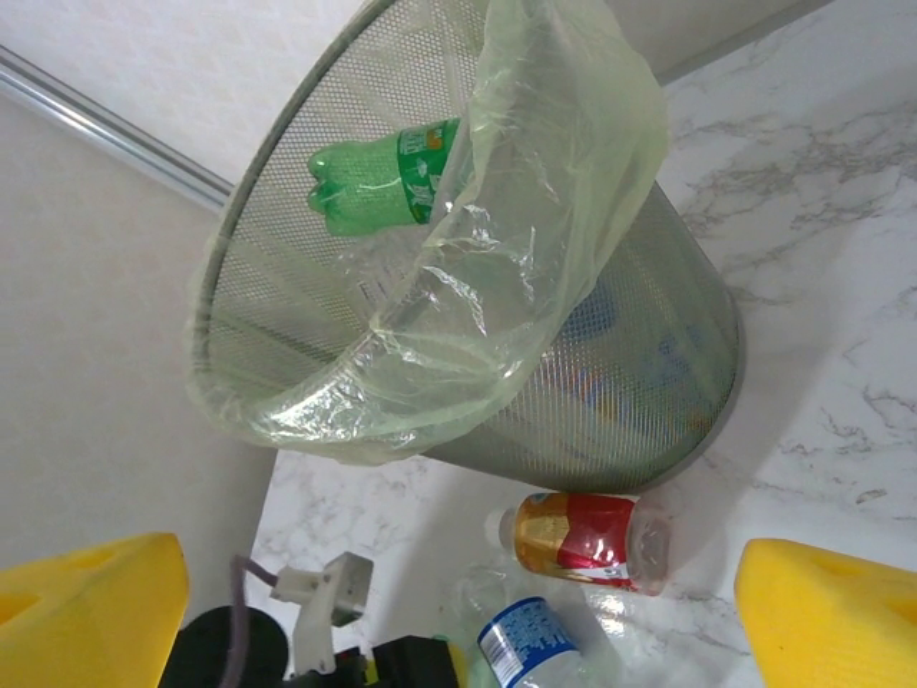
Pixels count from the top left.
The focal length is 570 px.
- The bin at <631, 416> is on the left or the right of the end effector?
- right
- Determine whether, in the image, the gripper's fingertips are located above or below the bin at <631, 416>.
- below
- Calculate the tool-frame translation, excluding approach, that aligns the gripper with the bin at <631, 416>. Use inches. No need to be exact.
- right by 4 in; down by 4 in
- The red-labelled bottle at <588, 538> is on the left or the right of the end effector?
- right
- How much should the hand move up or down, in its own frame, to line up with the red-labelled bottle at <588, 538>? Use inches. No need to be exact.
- down by 7 in
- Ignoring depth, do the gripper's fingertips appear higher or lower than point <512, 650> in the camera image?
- higher
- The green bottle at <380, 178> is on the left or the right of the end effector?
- left
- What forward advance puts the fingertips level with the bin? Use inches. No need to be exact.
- roughly 8 in
